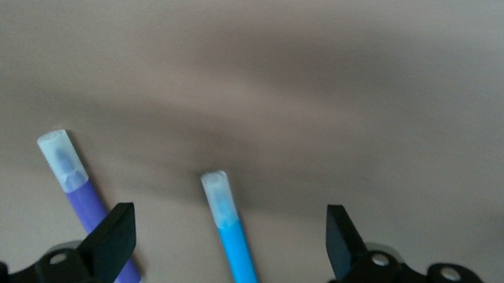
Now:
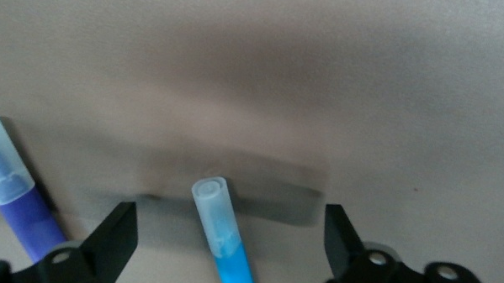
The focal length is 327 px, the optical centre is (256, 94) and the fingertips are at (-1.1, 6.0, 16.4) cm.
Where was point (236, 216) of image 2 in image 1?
[235, 199]
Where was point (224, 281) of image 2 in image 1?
[225, 247]
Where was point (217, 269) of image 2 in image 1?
[221, 239]
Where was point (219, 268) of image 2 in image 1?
[222, 236]
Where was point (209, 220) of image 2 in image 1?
[214, 201]
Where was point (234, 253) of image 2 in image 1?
[233, 225]
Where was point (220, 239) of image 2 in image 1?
[222, 216]
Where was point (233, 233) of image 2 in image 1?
[232, 212]
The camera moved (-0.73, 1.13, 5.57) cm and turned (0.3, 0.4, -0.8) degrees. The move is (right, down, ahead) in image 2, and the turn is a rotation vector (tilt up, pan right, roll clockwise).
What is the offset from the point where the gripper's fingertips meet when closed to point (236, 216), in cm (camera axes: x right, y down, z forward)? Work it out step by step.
In image 1: (235, 199)
Lens distortion: small
Without the rotation = (235, 199) rotated by (-0.3, -0.4, 0.8) degrees = (231, 201)
Shift in y = 201 - 216 = -15 px
Pixels from centre = 201 - 94 = 107 px
Depth = (focal length * move down - pixels from centre * move ahead) / shift = (327 * 1.13 - 107 * 5.57) / (-15) = (369.51 - 595.99) / (-15) = -226.48 / (-15) = 15.1 cm
Right of the camera = (x - centre x) * depth / focal length = (236 - 256) * 15.1 / 327 = -0.9 cm
Down from the camera = (y - centre y) * depth / focal length = (216 - 94) * 15.1 / 327 = 5.6 cm
Offset = (right, down, depth) - fingertips = (-0.9, 5.6, 15.1) - (-1.1, 6.0, 16.4) = (0.2, -0.4, -1.3) cm
Would the fingertips close on that exact spot? yes
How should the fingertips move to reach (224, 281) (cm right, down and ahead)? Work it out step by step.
In image 1: (225, 247)
Lens distortion: small
Without the rotation = (225, 247) rotated by (-0.3, -0.4, 0.8) degrees = (220, 249)
Shift in y = 249 - 281 = -32 px
Pixels from centre = 249 - 94 = 155 px
Depth = (focal length * move down - pixels from centre * move ahead) / shift = (327 * 1.13 - 155 * 5.57) / (-32) = (369.51 - 863.35) / (-32) = -493.84 / (-32) = 15.4 cm
Right of the camera = (x - centre x) * depth / focal length = (224 - 256) * 15.4 / 327 = -1.5 cm
Down from the camera = (y - centre y) * depth / focal length = (281 - 94) * 15.4 / 327 = 8.8 cm
Offset = (right, down, depth) - fingertips = (-1.5, 8.8, 15.4) - (-1.1, 6.0, 16.4) = (-0.4, 2.8, -1.0) cm
Would the fingertips close on that exact spot? no
